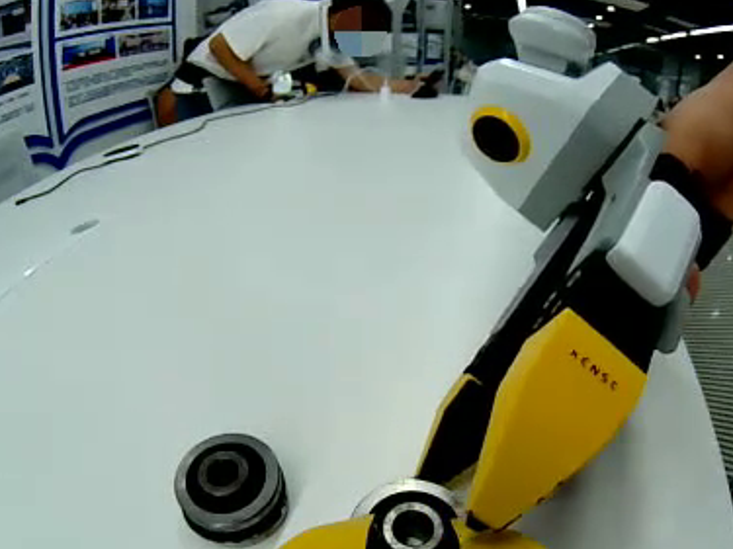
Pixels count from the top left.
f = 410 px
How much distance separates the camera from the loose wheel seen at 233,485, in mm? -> Close to 125 mm.
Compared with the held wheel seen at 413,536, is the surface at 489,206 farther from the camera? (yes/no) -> yes
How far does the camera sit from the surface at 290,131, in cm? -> About 80.9 cm.
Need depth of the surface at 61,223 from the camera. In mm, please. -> Approximately 455 mm.
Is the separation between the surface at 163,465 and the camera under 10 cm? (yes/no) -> no
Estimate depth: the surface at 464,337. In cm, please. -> Estimated at 22.6 cm.
